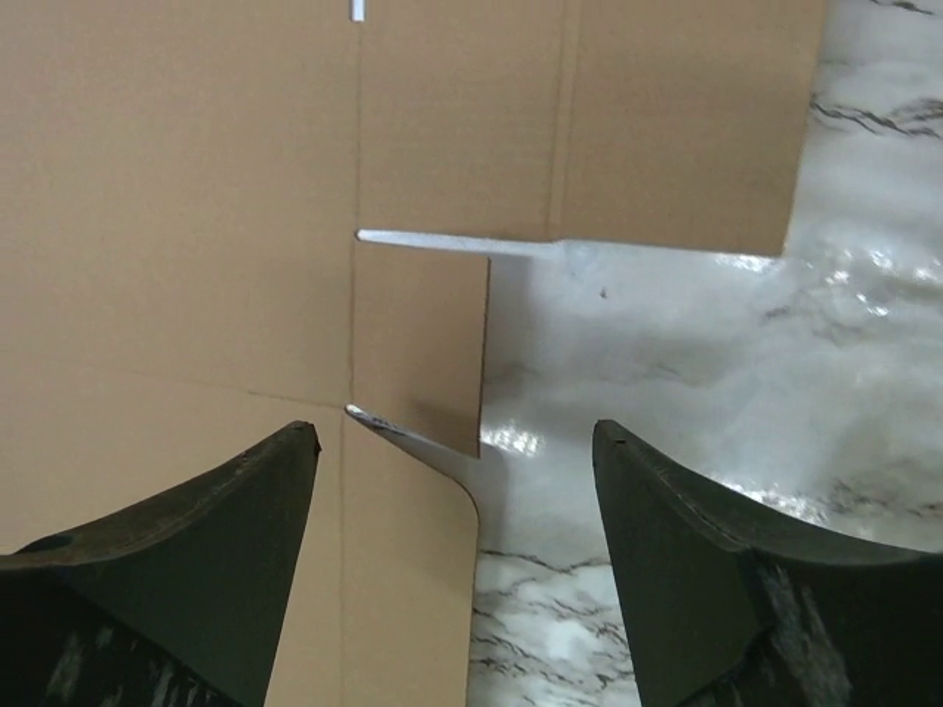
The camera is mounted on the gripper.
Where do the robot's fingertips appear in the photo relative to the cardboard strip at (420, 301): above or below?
In the photo, the robot's fingertips are below the cardboard strip at (420, 301).
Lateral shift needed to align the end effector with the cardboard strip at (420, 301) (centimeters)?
1.1 cm to the left or so.
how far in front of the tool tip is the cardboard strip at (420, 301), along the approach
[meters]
0.049 m ahead.
